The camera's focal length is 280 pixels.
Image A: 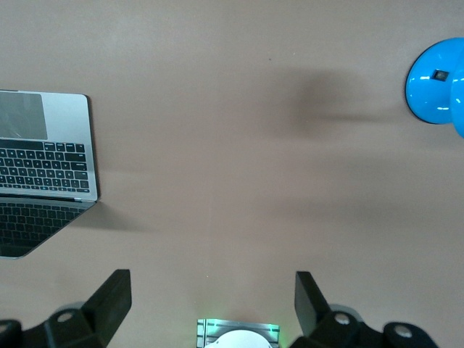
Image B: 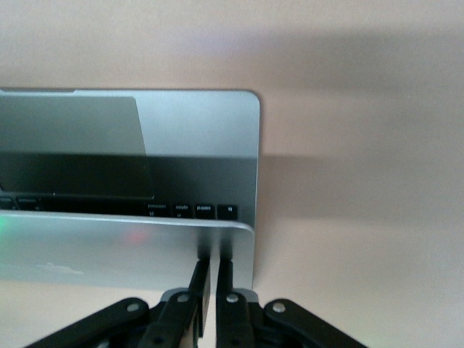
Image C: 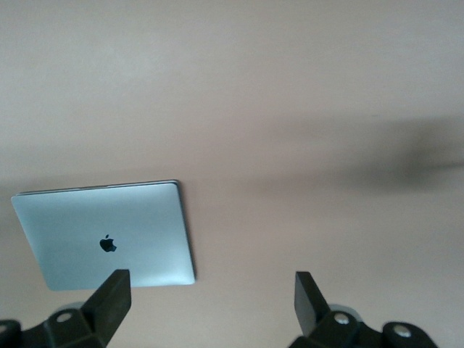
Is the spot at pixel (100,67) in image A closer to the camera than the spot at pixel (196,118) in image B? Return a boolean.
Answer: false
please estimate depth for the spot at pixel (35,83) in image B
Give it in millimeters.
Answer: 198
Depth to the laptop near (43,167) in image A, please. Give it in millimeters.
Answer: 553
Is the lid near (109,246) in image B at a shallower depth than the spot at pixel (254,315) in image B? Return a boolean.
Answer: false
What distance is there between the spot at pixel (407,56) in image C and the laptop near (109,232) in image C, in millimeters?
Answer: 572
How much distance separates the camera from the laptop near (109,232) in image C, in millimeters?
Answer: 516
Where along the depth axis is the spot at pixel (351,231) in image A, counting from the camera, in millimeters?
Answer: 579
